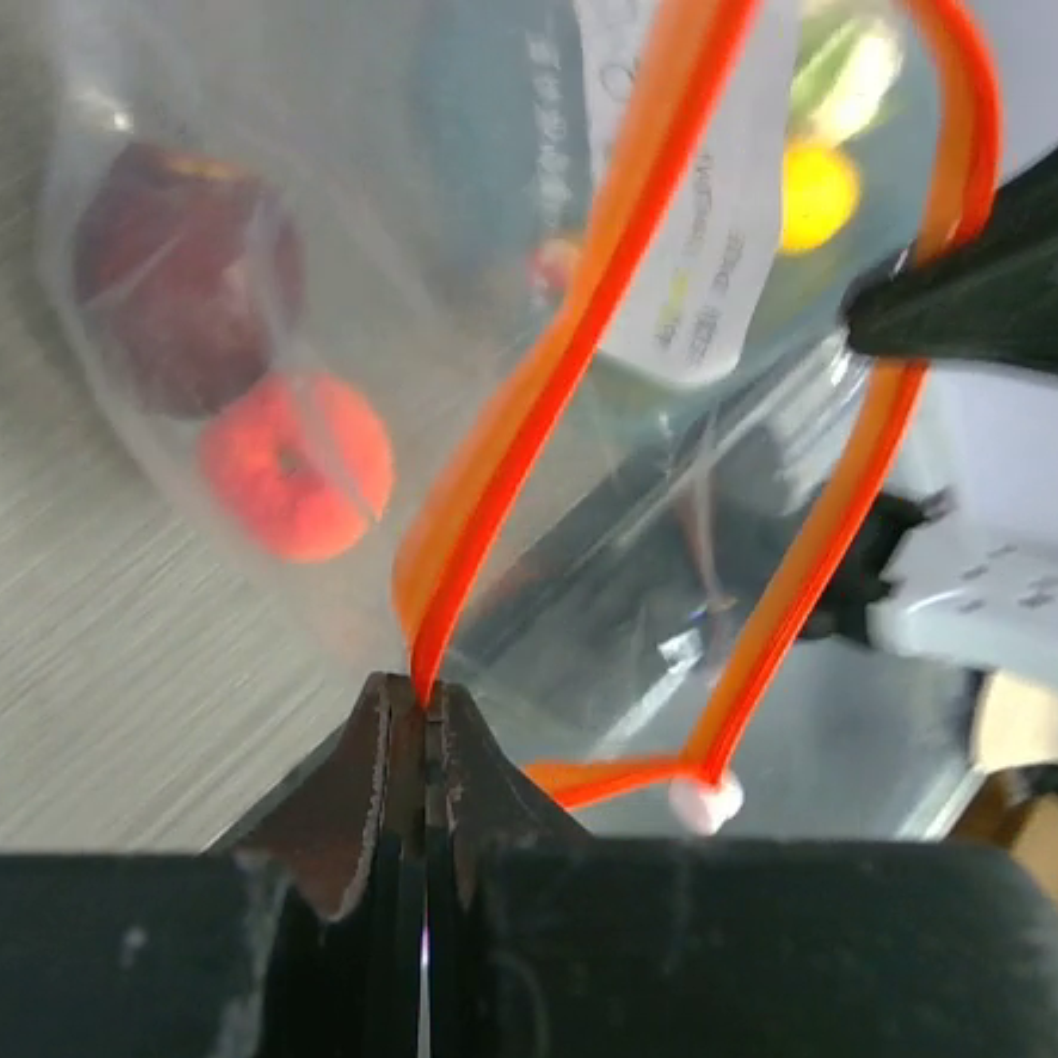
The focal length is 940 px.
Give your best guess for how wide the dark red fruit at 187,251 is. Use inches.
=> About 3.6 inches.
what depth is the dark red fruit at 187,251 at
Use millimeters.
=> About 383 millimeters.
